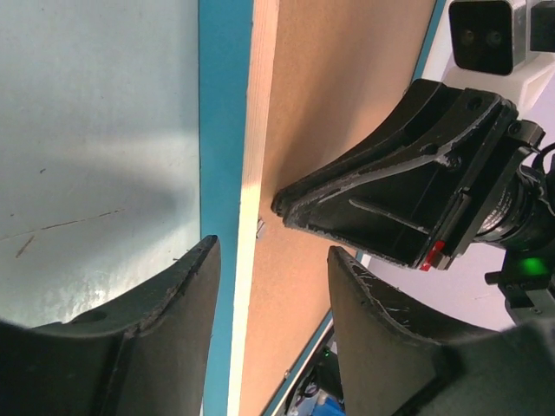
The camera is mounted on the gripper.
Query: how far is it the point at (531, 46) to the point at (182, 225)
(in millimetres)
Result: 207 mm
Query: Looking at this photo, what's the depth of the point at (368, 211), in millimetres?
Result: 200 mm
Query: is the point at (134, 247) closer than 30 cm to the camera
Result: yes
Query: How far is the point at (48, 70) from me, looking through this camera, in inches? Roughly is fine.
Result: 3 in
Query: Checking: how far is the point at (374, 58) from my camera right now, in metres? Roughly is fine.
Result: 0.26 m
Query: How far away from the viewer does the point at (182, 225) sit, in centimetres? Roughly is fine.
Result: 15 cm
